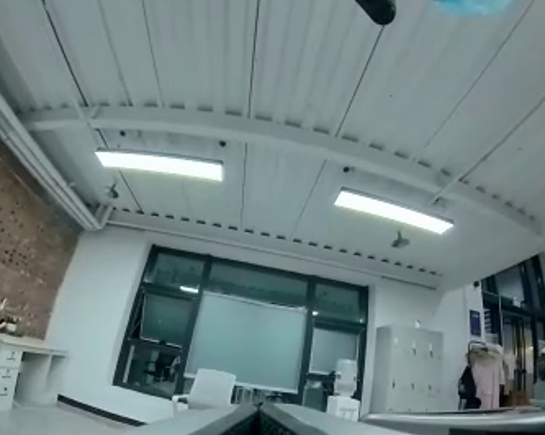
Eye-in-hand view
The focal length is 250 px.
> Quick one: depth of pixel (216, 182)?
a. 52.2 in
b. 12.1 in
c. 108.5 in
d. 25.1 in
c
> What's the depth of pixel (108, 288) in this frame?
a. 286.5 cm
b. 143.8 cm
a
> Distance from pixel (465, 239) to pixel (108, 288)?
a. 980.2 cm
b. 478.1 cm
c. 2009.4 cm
b
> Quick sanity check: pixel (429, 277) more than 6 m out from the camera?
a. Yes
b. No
b
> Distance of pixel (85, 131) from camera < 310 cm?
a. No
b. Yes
b
